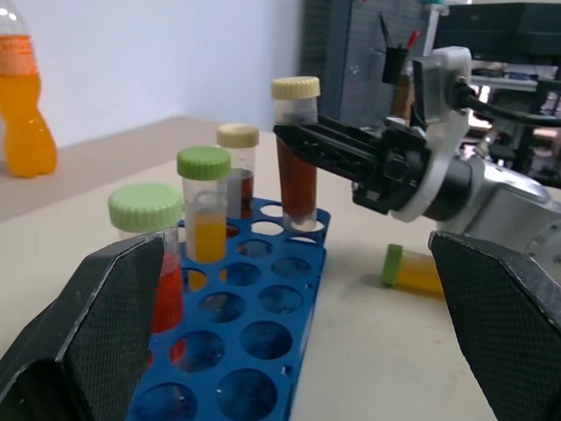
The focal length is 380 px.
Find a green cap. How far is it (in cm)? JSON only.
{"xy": [141, 208], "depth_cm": 17.0}
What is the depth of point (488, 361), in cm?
7.6
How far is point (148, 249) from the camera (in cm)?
8.8
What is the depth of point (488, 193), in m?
0.261
